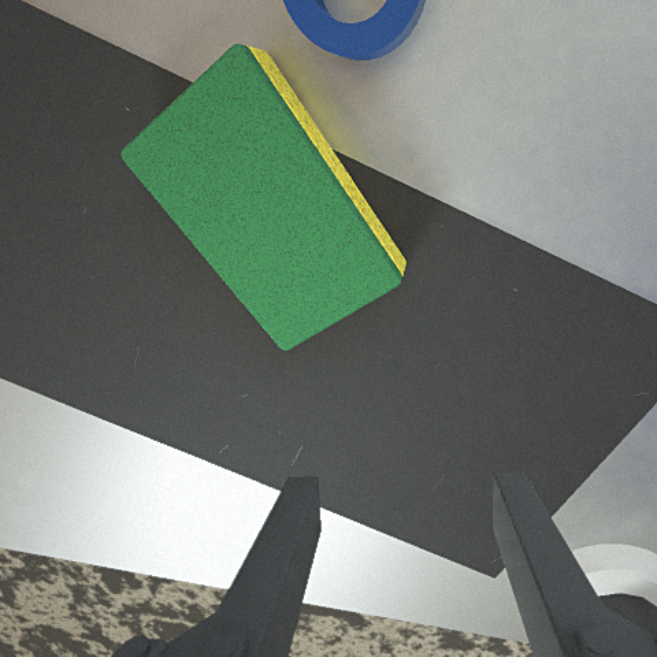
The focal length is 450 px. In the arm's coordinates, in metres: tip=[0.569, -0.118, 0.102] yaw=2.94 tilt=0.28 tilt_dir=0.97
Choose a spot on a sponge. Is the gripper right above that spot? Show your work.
Sponge: pixel (266, 199)
Going straight down, the gripper lands at: (427, 330)
Gap right in the image ≈ -0.067 m
Gap up in the image ≈ 0.072 m
Image right, in the arm's axes = (cos(yaw), sin(yaw)) = (cos(2.94), sin(2.94)) = (-0.980, 0.200)
Image up, in the arm's axes = (-sin(yaw), cos(yaw)) = (-0.200, -0.980)
Move = gap right × image right + gap up × image up = -0.067 × (-0.980, 0.200) + 0.072 × (-0.200, -0.980) = (0.051, -0.084) m
New position = tip + move = (0.569, -0.118) + (0.051, -0.084) = (0.620, -0.202) m
Length of the move = √(0.051² + (-0.084)²) = 0.098 m
Lined up (within 0.02 m)? 0.098 ≥ 0.02, so no
